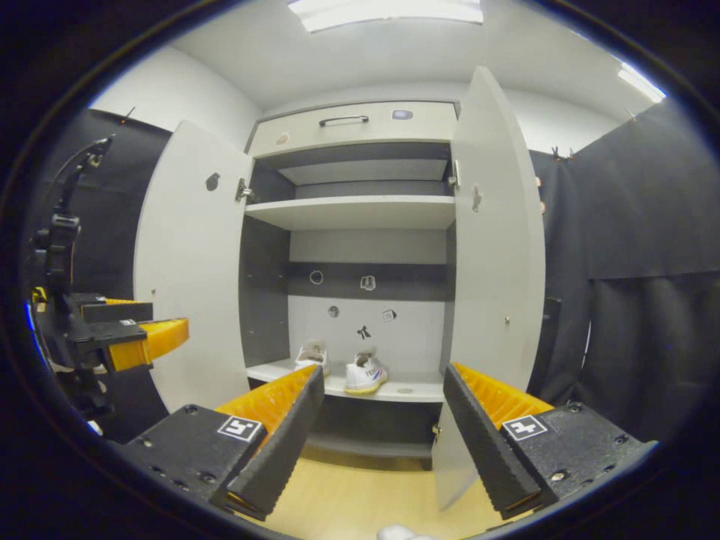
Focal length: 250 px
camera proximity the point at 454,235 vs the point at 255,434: The point at 255,434
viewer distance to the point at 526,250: 160 mm
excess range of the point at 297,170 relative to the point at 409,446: 210 mm
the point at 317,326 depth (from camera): 732 mm
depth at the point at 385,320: 687 mm
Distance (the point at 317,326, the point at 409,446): 489 mm
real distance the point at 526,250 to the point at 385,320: 563 mm
